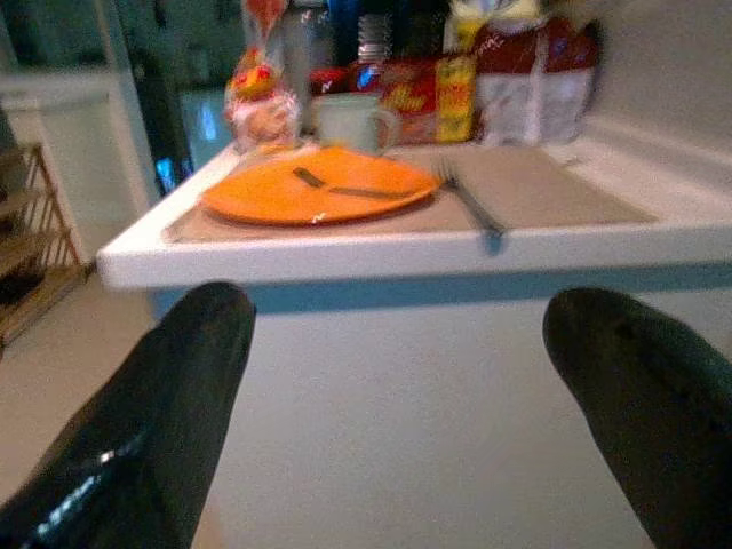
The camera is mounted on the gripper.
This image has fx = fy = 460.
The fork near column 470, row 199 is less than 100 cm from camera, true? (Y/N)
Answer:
Y
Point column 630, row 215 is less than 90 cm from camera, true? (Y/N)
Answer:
Y
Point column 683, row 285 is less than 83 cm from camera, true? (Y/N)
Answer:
Y
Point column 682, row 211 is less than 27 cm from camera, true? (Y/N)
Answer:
N
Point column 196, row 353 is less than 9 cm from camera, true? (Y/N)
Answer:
Y
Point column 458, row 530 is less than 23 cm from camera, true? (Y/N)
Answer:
N
